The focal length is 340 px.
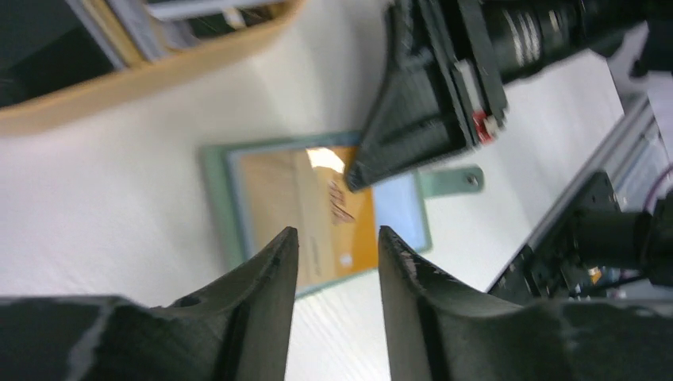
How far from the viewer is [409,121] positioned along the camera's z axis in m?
0.210

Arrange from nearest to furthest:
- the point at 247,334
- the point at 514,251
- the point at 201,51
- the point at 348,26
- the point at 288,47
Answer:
the point at 247,334 < the point at 201,51 < the point at 288,47 < the point at 348,26 < the point at 514,251

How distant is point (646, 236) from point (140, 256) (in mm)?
409

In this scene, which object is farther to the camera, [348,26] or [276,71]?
[348,26]

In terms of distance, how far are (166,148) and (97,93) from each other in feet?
0.161

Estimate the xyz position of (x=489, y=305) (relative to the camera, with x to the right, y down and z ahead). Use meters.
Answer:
(0.029, 0.022, 0.067)

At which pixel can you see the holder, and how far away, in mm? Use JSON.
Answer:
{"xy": [270, 190], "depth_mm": 209}

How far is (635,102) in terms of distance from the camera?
1.650 feet

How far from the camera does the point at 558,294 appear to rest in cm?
35.4

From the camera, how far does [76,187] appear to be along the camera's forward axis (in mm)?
168

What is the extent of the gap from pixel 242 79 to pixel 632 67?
0.226 meters

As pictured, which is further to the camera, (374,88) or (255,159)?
(374,88)

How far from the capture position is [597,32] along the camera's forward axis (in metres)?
0.195

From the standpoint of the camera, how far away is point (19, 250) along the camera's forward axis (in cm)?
15.7

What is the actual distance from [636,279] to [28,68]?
577 millimetres

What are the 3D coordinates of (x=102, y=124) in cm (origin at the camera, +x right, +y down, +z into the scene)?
(-12.4, -3.5, 17.6)

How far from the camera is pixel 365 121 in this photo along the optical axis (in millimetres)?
258

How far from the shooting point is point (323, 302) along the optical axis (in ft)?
0.758
